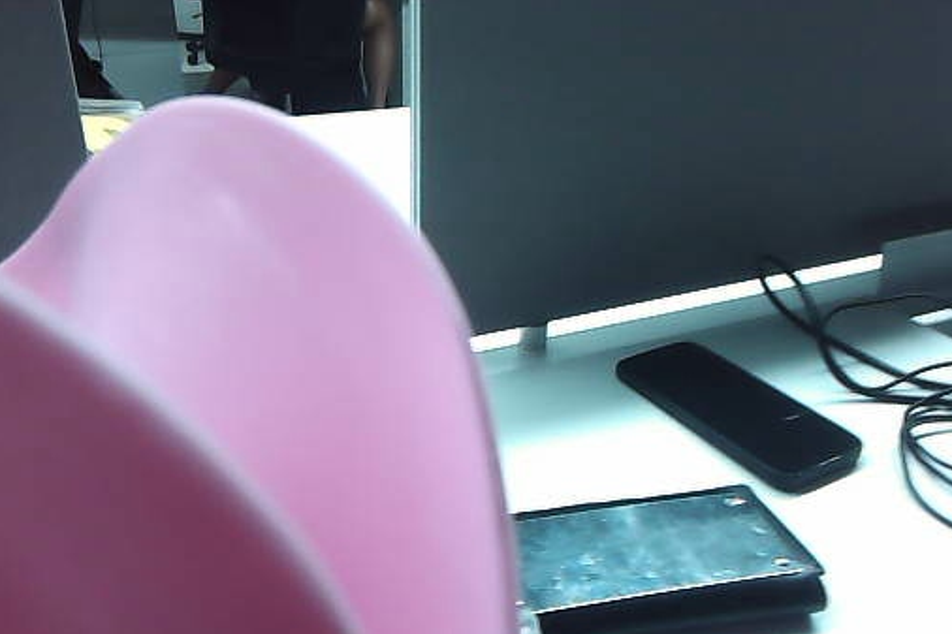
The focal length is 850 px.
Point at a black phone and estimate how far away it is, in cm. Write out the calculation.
Location: (768, 431)
Endpoints: (636, 355), (840, 475)
Size in the image = sqrt((840 - 636)^2 + (475 - 355)^2) = 237 px
Physical size: about 16.6 cm
Depth = focal length * physical size / size in the image = 850 * 16.6 / 237 = 59.5 cm
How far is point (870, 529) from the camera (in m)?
0.497
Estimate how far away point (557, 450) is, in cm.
56.0
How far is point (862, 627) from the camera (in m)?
0.432
